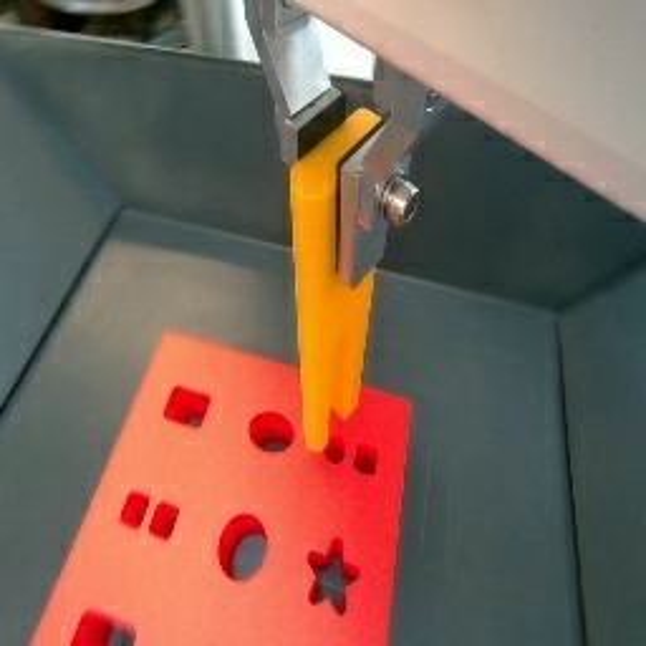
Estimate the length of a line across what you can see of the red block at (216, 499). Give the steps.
True span ≈ 23.0 cm
Edges: (99, 488), (398, 518)
Span in the image = √((398 - 99)² + (518 - 488)²) = 301 px
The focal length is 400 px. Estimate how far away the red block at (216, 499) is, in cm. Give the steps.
Distance = focal length × true span / span in the image = 400 × 23.0 / 301 = 30.6 cm
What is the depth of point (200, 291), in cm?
44.8
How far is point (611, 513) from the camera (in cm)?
30.9
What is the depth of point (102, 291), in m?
0.450
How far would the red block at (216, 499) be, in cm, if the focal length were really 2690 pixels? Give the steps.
Distance = focal length × true span / span in the image = 2690 × 23.0 / 301 = 205.5 cm
